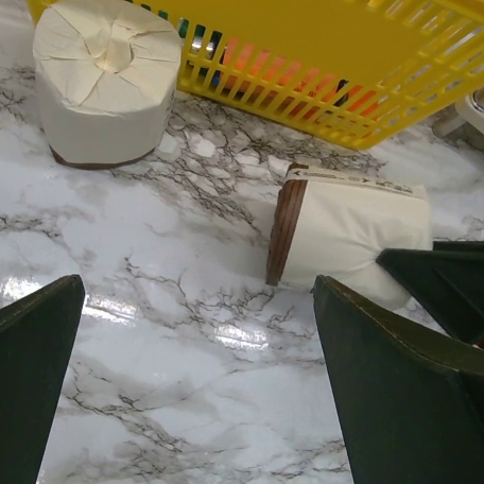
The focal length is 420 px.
Measured horizontally, which side edge of the photo is a longer distance from the cream paper-wrapped cylindrical roll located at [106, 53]: right or left? right
Is 'go left' good advice for getting the gripper to the cream paper-wrapped cylindrical roll, judging by the camera view? yes
